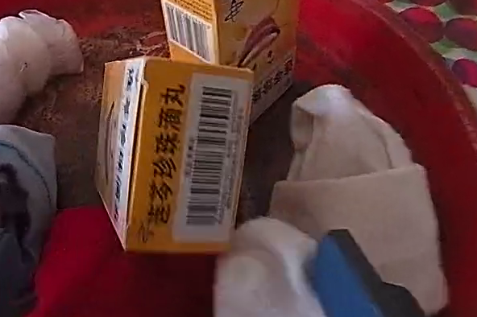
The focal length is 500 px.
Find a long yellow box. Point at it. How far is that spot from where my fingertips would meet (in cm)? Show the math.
Where the fingertips would meet: at (170, 243), depth ≈ 12.9 cm
Long yellow box: at (173, 121), depth ≈ 12.4 cm
Ahead = object depth − fingertip depth = 12.4 − 12.9 = -0.5 cm
Right of the fingertips ≈ 0.1 cm
Down from the fingertips ≈ -3.3 cm
Straight-line distance = √(ahead² + right² + down²) = √((-0.5)² + 0.1² + (-3.3)²) = 3.3 cm
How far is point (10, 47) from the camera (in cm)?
23.1
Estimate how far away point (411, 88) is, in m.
0.20
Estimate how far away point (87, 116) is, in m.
0.24
